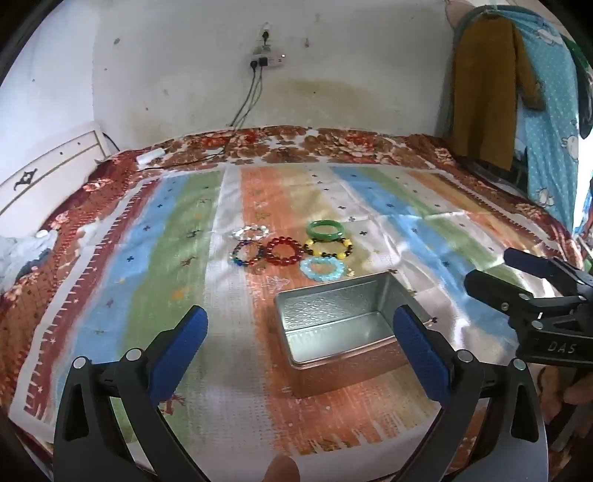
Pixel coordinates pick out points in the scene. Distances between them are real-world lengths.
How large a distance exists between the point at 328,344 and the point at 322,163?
2.391 ft

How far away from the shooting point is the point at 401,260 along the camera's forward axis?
0.387 meters

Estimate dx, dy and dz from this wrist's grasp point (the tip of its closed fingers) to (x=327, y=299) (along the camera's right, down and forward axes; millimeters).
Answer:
(30, 27, 121)

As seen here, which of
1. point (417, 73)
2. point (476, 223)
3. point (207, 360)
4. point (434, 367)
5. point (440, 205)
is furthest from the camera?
point (417, 73)

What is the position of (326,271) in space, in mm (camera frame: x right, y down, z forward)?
(42, 43, 360)

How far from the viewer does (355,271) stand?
0.362 meters

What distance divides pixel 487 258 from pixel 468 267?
9.0 cm

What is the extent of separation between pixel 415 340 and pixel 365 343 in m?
0.184

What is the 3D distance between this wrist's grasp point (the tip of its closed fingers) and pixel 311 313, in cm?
13.5

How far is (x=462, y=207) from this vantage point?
2.033 ft

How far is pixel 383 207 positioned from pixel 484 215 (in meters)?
0.418

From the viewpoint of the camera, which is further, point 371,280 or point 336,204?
point 336,204

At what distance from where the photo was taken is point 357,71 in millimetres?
913

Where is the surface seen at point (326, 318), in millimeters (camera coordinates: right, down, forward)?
(32, 90, 270)

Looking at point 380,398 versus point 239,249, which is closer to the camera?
point 380,398

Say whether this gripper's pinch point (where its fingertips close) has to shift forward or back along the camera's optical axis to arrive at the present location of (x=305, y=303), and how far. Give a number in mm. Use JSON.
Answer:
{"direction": "forward", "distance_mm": 115}

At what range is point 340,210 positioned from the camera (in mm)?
525

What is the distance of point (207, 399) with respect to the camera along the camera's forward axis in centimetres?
17.5

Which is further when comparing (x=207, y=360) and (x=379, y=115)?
(x=379, y=115)

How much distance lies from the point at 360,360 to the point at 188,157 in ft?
3.176

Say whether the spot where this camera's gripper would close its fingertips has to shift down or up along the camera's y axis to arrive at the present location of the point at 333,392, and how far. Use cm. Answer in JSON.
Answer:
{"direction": "down", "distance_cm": 11.4}

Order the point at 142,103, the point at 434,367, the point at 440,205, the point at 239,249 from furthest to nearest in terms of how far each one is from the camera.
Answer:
the point at 142,103
the point at 440,205
the point at 239,249
the point at 434,367

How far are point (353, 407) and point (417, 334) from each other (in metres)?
0.154

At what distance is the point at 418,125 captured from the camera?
1.145 meters

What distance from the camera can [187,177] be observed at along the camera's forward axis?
681 mm

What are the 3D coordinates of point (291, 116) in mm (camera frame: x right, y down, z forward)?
(-45, -651, 1023)

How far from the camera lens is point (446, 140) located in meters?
1.054
